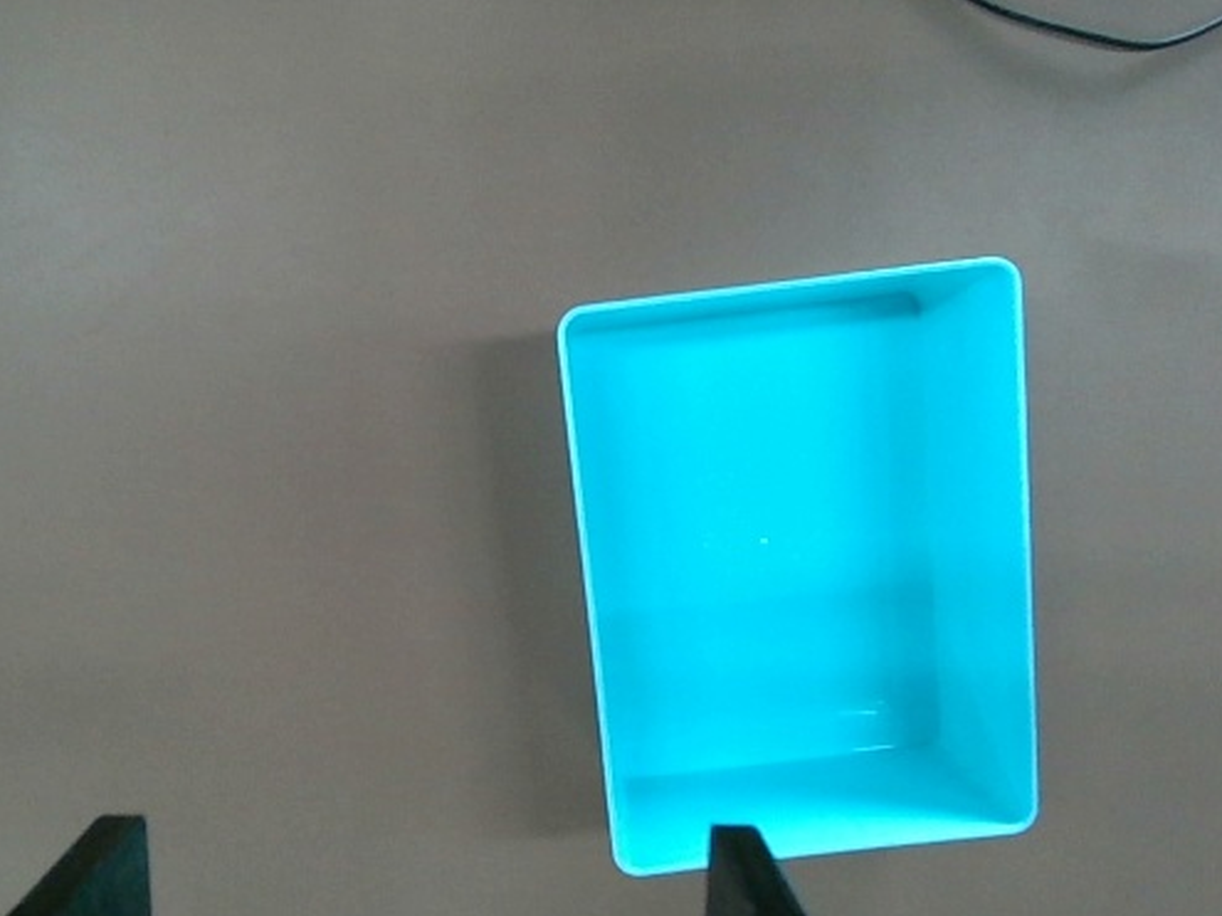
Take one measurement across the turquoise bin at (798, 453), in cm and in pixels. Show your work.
Real size ≈ 25.6 cm
Opposite edges: (587, 590), (1029, 543)
Size in pixels = √((1029 - 587)² + (590 - 543)²) = 444 px
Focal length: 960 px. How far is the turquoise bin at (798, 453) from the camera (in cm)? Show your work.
Depth = focal length × real size / size in pixels = 960 × 25.6 / 444 = 55.4 cm
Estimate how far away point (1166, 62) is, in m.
0.568
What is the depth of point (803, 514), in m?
0.611
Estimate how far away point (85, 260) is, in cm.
58.9
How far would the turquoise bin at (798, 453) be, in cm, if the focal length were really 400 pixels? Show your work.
Depth = focal length × real size / size in pixels = 400 × 25.6 / 444 = 23.1 cm
